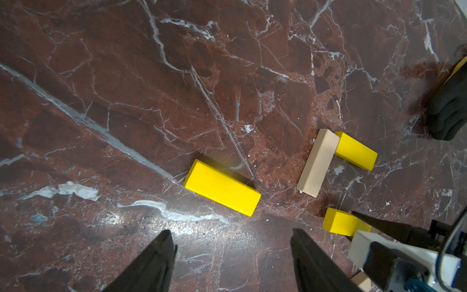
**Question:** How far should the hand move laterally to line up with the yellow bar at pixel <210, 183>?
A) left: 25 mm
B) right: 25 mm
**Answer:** A)

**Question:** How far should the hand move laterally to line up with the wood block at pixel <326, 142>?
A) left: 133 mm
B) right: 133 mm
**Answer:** B)

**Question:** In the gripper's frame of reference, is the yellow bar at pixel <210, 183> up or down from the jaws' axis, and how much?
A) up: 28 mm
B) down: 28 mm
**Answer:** B)

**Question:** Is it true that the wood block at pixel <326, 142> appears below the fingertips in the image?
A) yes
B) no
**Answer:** B)

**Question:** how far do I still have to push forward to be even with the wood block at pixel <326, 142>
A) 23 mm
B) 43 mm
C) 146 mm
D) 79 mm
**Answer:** C)

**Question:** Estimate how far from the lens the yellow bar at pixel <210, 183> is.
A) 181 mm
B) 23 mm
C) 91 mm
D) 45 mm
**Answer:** A)

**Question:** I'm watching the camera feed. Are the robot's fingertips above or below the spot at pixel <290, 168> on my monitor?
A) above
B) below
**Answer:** B)

